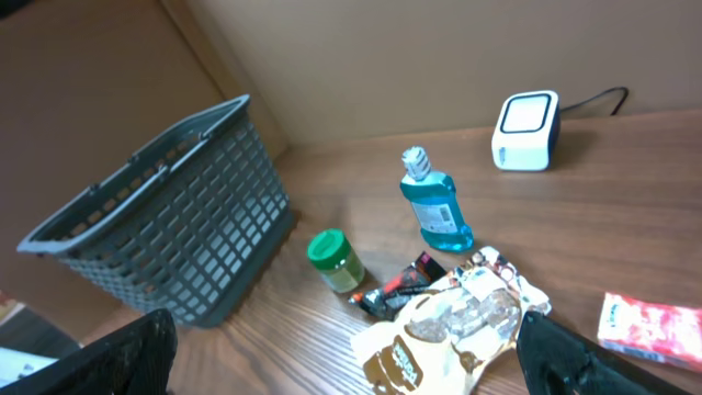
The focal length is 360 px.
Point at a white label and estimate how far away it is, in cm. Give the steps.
Location: (434, 217)
Edges: (416, 217), (453, 219)
Size in pixels = √((453 − 416)² + (219 − 217)²) = 37 px
Real size ≈ 5.5 cm
Depth = focal length × real size / size in pixels = 360 × 5.5 / 37 = 53.5 cm
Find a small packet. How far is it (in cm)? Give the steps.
Location: (381, 302)
Edges: (365, 311), (440, 265)
Size in pixels = √((440 − 365)² + (311 − 265)²) = 88 px
Real size ≈ 12.8 cm
Depth = focal length × real size / size in pixels = 360 × 12.8 / 88 = 52.4 cm
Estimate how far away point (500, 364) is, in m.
0.385
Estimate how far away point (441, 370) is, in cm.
37.9
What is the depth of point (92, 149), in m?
0.818
